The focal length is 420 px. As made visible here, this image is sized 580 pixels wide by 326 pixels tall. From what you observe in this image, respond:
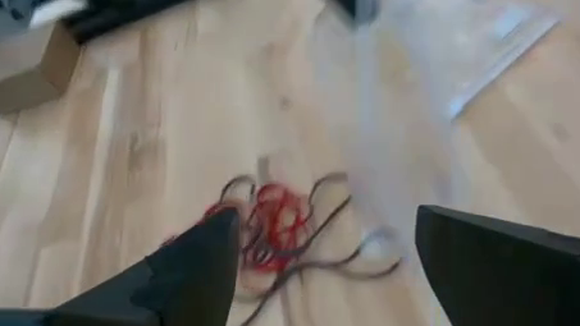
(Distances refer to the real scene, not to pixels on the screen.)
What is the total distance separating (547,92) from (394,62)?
0.13m

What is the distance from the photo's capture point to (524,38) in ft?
1.19

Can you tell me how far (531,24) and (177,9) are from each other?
446 millimetres

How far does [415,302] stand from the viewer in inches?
10.51

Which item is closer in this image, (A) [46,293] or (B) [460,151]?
(B) [460,151]

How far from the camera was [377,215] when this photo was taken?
0.31 meters

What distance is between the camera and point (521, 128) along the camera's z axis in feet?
1.04

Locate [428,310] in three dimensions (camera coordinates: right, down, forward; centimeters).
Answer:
(8.7, 9.2, 26.2)

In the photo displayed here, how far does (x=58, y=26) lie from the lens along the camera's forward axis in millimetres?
561

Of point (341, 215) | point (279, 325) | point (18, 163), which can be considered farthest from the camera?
point (18, 163)

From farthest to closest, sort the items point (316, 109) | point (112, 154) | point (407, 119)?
1. point (112, 154)
2. point (316, 109)
3. point (407, 119)

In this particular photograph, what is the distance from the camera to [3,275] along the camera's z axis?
1.265 feet

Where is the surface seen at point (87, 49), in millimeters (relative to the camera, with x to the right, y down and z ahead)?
(-294, -166, 594)

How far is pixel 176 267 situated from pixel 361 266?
0.23 metres

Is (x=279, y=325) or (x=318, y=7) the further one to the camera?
(x=318, y=7)

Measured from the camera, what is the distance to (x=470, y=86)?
35.2cm

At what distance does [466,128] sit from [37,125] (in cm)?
49.6

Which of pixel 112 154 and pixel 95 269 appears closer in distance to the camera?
pixel 95 269

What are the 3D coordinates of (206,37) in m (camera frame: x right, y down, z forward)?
(-0.105, -0.158, 0.517)

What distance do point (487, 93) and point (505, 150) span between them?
0.192 feet

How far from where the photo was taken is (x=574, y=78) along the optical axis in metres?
0.33

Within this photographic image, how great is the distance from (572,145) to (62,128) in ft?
1.71

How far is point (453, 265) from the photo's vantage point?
8.4cm
